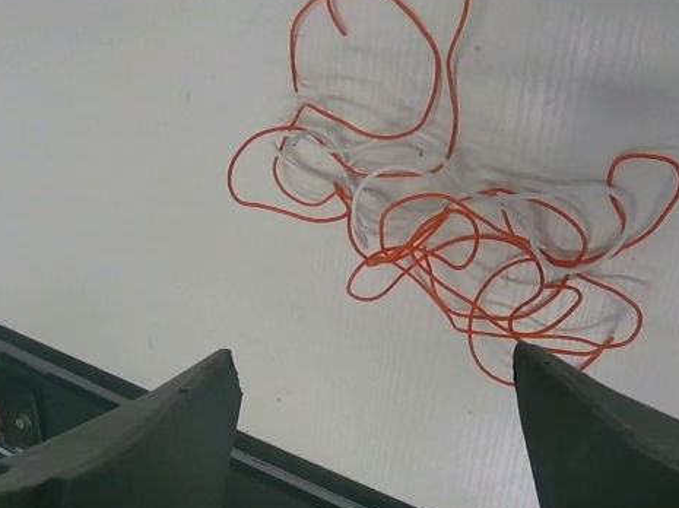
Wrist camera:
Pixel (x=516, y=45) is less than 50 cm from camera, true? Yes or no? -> yes
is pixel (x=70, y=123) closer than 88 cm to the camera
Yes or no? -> yes
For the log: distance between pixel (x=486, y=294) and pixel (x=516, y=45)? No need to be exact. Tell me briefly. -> The distance of pixel (x=486, y=294) from pixel (x=516, y=45) is about 12 cm.
